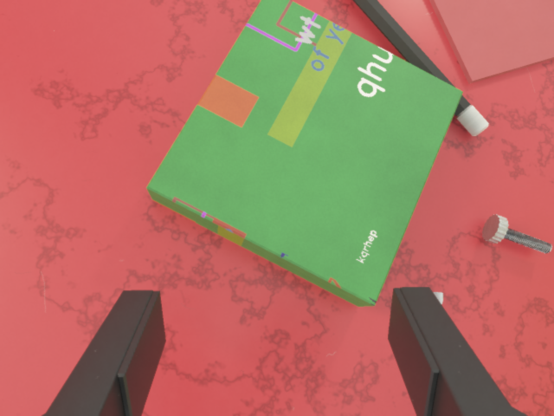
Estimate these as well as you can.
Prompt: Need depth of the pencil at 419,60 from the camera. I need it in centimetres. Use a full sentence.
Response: From the viewpoint of this photo, the pencil at 419,60 is 24.1 centimetres away.

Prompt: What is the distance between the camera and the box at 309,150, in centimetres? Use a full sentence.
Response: Measured from the camera, the box at 309,150 is 20.3 centimetres away.

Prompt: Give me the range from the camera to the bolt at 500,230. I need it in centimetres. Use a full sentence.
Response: The estimated depth of the bolt at 500,230 from the camera is 21.9 centimetres.

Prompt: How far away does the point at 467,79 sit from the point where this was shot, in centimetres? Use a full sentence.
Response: From the viewpoint of this photo, the point at 467,79 is 25.2 centimetres away.

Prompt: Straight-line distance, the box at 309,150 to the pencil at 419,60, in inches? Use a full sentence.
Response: The vector from the box at 309,150 to the pencil at 419,60 has a length of 3.6 inches.

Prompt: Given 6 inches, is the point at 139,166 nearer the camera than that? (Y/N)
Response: N

